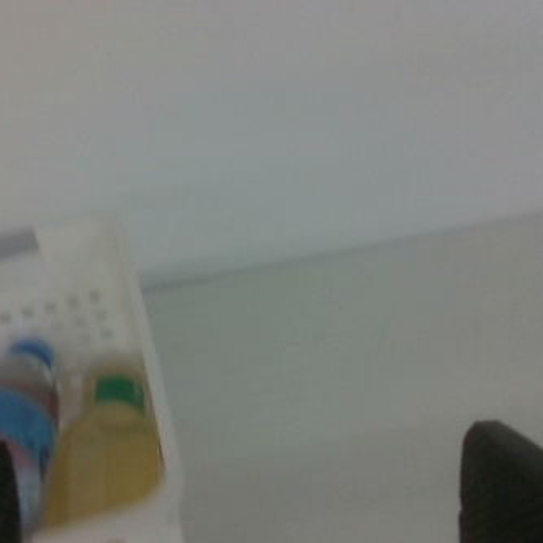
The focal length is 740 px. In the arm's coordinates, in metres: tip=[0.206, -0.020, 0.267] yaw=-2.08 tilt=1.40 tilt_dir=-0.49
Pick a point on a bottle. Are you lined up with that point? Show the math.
Bottle: pixel (4, 408)
Going straight down, the gripper lands: below the picture
Offset right in the picture ≈ -0.141 m
Offset up in the picture ≈ 0.218 m
Picture right, in the arm's axes = (cos(yaw), sin(yaw)) = (cos(-2.08), sin(-2.08)) = (-0.487, -0.873)
Picture up, in the arm's axes = (-sin(yaw), cos(yaw)) = (0.873, -0.487)
Move = offset right · picture right + offset up · picture up = -0.141 · (-0.487, -0.873) + 0.218 · (0.873, -0.487) = (0.259, 0.017) m
New position = tip + move = (0.206, -0.020) + (0.259, 0.017) = (0.465, -0.003) m
Length of the move = √(0.259² + 0.017²) = 0.260 m
Lined up (within 0.02 m)? 0.260 ≥ 0.02, so no
